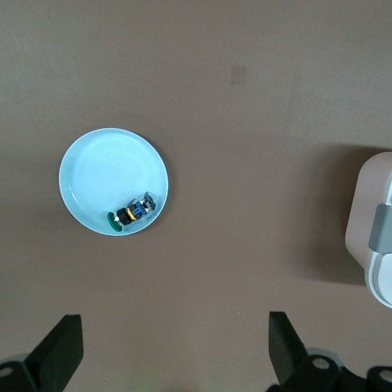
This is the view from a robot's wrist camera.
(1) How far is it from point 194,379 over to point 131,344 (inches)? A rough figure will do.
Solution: 6 in
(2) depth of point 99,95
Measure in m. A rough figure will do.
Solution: Its depth is about 0.52 m.
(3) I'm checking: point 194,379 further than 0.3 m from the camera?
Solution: Yes
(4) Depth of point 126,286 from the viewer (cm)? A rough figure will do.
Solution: Somewhere near 60 cm.
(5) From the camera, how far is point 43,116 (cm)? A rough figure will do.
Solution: About 53 cm.
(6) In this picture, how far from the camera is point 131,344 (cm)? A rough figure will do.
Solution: It's 63 cm away.
